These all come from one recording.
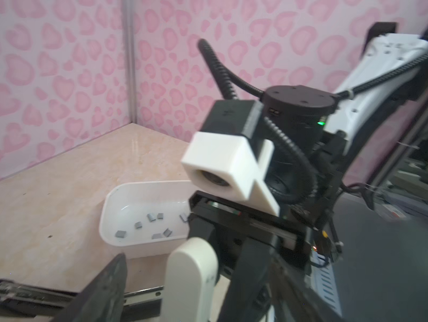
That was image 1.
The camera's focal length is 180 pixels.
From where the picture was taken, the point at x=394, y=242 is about 53.9 centimeters away.
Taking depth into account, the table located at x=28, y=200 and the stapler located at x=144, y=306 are 39.0 centimeters apart.
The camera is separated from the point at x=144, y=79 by 80.1 centimeters.
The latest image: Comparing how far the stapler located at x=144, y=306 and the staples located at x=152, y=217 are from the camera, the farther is the staples.
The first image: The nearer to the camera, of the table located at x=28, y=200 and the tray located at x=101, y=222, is the tray.
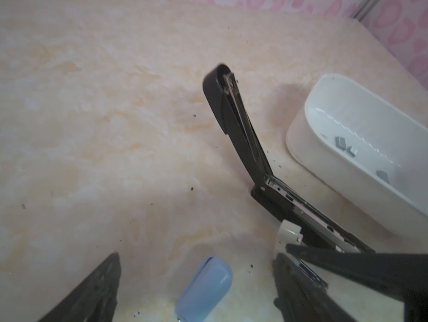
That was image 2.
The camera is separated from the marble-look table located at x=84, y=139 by 21.7 centimeters.
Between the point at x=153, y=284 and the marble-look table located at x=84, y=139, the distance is 18.3 centimeters.
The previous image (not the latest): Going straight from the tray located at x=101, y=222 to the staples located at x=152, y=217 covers 12.4 centimeters.
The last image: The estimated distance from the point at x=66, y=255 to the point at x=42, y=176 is 9.0 centimeters.
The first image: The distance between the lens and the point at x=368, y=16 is 52.4 centimeters.
